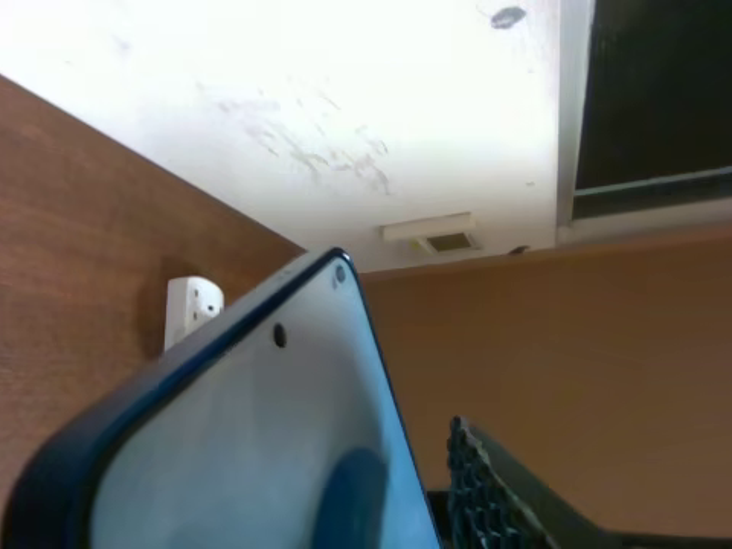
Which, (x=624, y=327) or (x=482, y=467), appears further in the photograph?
(x=624, y=327)

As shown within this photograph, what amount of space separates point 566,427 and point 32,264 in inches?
27.47

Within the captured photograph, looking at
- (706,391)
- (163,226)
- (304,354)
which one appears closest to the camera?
(304,354)

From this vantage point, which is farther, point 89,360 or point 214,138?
point 214,138

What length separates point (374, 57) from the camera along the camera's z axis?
34.3 cm

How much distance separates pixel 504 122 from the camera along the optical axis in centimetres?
43.1

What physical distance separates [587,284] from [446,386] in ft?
0.897

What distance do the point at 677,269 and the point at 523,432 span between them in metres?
0.332

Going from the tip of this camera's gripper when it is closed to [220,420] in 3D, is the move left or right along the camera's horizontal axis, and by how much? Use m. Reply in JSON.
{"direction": "left", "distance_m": 0.020}

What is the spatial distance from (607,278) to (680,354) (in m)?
0.145

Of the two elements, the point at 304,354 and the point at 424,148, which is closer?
the point at 304,354

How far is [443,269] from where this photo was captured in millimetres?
861

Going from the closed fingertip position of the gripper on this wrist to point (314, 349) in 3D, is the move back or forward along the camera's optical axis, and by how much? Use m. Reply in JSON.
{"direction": "forward", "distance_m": 0.023}

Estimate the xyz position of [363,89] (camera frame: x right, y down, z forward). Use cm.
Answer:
(-0.2, -14.1, 37.6)

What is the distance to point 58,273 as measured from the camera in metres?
0.358

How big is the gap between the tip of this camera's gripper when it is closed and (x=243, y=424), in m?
0.022

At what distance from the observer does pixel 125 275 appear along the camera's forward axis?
1.366ft

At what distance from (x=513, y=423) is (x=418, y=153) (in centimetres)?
47.7

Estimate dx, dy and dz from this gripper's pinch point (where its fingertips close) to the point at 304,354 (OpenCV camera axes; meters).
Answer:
(-0.011, -0.016, 0.018)

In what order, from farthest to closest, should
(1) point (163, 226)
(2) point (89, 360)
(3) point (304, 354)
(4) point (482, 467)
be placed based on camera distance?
(1) point (163, 226) > (2) point (89, 360) > (3) point (304, 354) > (4) point (482, 467)

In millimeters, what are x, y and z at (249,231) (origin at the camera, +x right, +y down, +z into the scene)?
(-145, -54, 611)

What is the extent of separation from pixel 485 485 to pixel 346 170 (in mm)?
454

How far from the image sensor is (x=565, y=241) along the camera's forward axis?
0.780 metres

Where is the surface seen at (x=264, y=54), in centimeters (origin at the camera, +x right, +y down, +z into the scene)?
(-6.9, -15.0, 33.4)

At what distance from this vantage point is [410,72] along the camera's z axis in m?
0.360

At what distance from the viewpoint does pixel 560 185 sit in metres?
0.568

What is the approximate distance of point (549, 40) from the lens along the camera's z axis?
335mm
